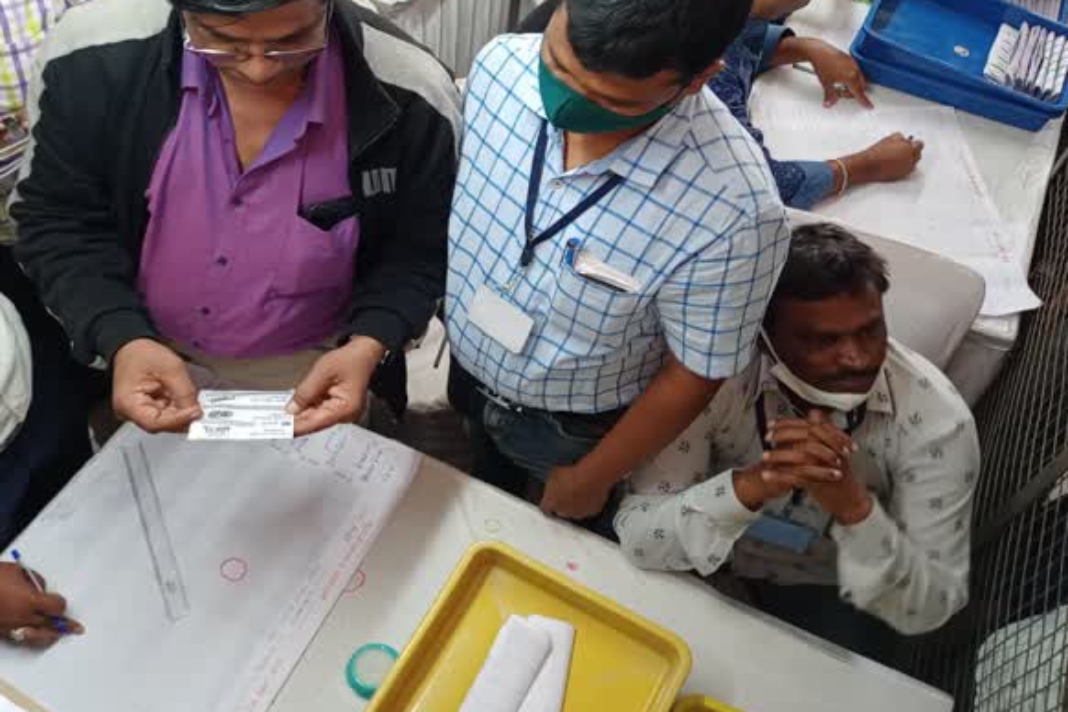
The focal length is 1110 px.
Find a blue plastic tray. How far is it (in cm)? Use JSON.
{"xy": [953, 46], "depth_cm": 220.7}
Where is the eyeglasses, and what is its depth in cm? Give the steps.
Position in the image: (267, 54)
Edges: (188, 50), (329, 39)
Apparent size = sqrt((329 - 188)^2 + (50 - 39)^2) = 141 px
Physical size: about 15.3 cm
Distance = focal length * physical size / apparent size = 1110 * 15.3 / 141 = 120.4 cm
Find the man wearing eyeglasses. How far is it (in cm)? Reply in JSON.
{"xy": [239, 164], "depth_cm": 130.2}
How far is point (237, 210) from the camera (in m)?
1.316
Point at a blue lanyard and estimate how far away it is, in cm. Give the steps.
Position in the image: (533, 200)
Edges: (525, 267), (547, 122)
Apparent size = sqrt((547 - 525)^2 + (267 - 122)^2) = 147 px
Physical size: about 17.4 cm
Distance = focal length * physical size / apparent size = 1110 * 17.4 / 147 = 131.4 cm
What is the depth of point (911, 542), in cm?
137.6
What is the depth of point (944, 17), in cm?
227.5
